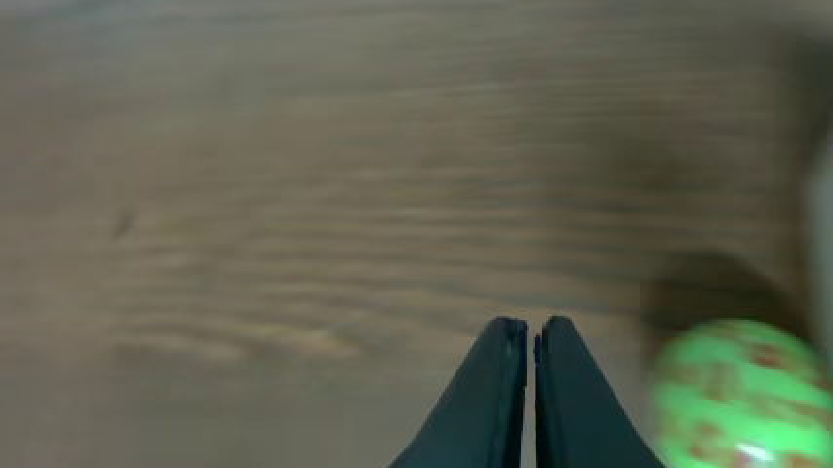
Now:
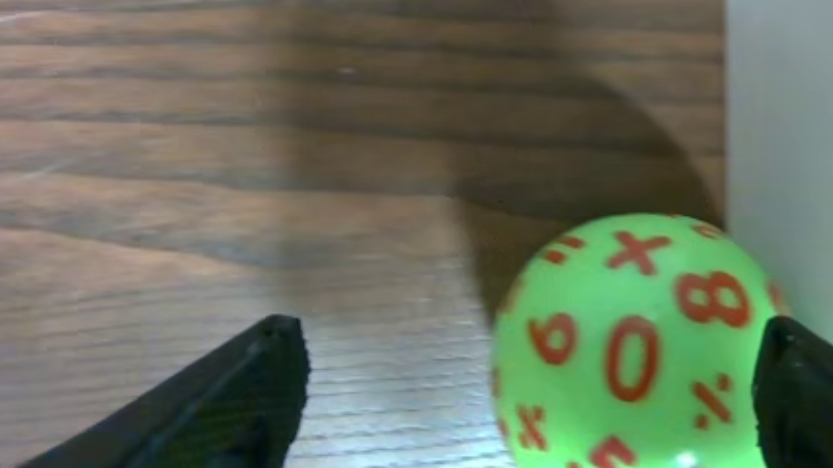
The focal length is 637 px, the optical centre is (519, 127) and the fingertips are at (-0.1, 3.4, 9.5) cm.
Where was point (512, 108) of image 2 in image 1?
[675, 265]
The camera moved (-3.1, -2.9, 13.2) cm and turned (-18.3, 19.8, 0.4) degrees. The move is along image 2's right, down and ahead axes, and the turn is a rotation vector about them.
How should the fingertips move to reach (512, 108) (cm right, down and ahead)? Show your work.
Match in image 1: (675, 265)
Lens distortion: small
Without the rotation = (675, 265) rotated by (18.3, -19.8, -0.4) degrees = (449, 56)
Disparity in x = 449 - 512 = -63 px
Pixels from centre = 449 - 519 = -70 px
Depth = (focal length · move right - pixels from centre · move ahead) / disparity = (637 · (-3.1) - (-70) · 13.2) / (-63) = (-1974.7 - (-924)) / (-63) = -1050.7 / (-63) = 16.7 cm
Right of the camera = (x - centre x) · depth / focal length = (512 - 519) · 16.7 / 637 = -0.2 cm
Down from the camera = (y - centre y) · depth / focal length = (108 - 127) · 16.7 / 637 = -0.5 cm
Offset = (right, down, depth) - fingertips = (-0.2, -0.5, 16.7) - (-0.1, 3.4, 9.5) = (-0.1, -3.9, 7.2) cm
Is that point where the fingertips would close? no
